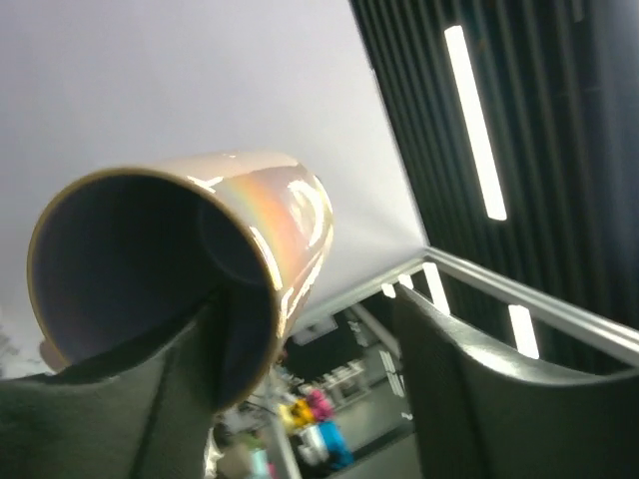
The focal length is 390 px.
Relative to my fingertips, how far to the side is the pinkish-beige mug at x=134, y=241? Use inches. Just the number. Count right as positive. -2.9
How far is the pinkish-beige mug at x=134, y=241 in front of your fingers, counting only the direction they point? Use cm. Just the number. 2.2
